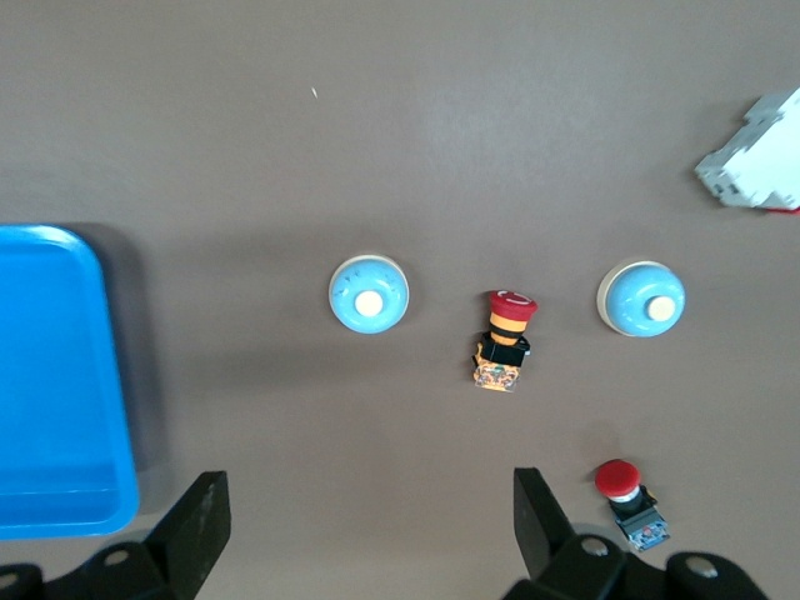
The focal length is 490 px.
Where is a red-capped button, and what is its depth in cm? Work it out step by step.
Location: (618, 478)
Edge pixels: (617, 460), (617, 496)
Apparent size = 496 - 460 = 36 px
Real size ≈ 3.2 cm
Distance = focal length * real size / apparent size = 490 * 3.2 / 36 = 43.6 cm
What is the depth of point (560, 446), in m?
0.437
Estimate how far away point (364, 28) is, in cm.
35.1
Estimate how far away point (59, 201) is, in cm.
37.4
